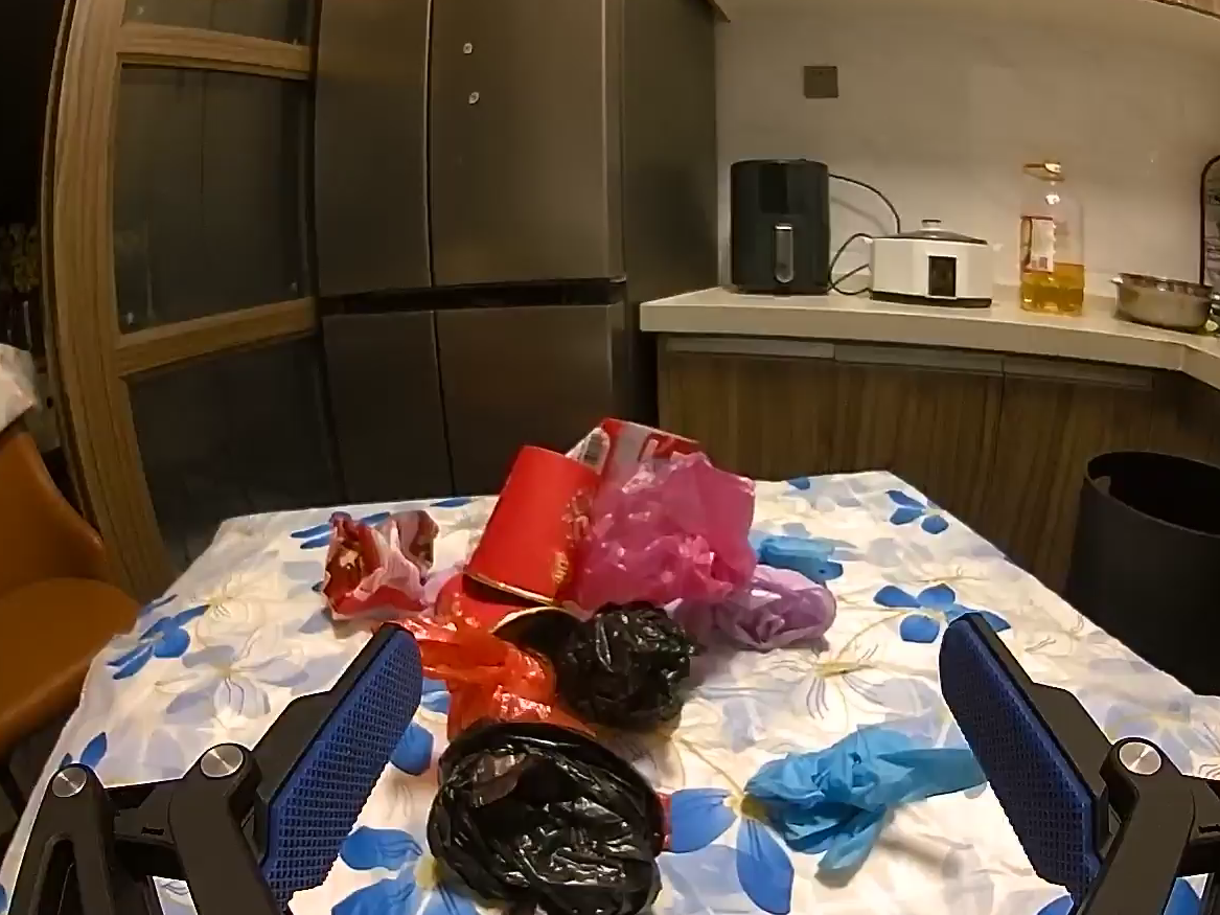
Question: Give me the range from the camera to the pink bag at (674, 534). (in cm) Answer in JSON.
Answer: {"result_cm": 35.9}

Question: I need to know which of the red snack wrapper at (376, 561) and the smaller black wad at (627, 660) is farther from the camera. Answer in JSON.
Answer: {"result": "red snack wrapper"}

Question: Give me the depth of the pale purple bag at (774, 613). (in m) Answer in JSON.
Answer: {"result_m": 0.389}

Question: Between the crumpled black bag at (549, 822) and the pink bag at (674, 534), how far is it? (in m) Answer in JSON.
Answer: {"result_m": 0.183}

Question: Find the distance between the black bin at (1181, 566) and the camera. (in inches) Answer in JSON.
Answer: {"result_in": 14.8}

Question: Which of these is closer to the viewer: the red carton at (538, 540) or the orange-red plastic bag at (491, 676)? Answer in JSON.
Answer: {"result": "orange-red plastic bag"}

